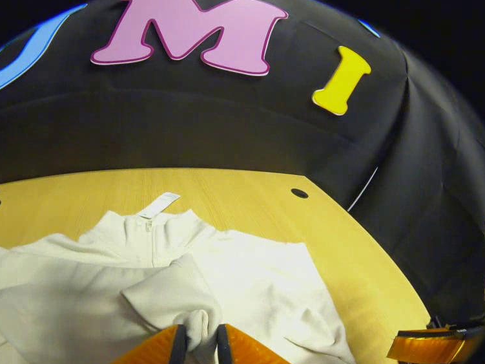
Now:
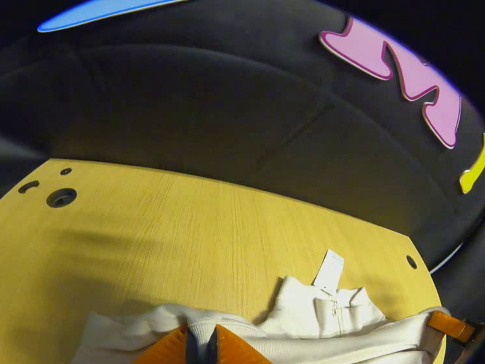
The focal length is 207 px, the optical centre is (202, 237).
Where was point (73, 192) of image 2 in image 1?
[2, 202]
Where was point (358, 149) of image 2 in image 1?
[161, 114]
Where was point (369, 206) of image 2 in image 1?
[217, 155]
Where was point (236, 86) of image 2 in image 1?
[63, 112]
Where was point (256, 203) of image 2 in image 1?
[110, 179]
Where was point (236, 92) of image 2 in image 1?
[65, 115]
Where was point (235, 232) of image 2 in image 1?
[86, 198]
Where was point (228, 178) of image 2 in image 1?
[89, 168]
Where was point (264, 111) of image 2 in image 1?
[84, 119]
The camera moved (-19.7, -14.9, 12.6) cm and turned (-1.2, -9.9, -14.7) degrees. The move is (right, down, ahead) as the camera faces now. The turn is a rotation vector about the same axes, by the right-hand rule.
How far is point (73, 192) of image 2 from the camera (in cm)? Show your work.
Match in image 1: (2, 202)
Lens distortion: too large to triangulate
Depth: about 30.2 cm
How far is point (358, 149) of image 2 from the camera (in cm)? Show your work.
Match in image 1: (161, 114)
Lens distortion: too large to triangulate
Depth: about 23.5 cm
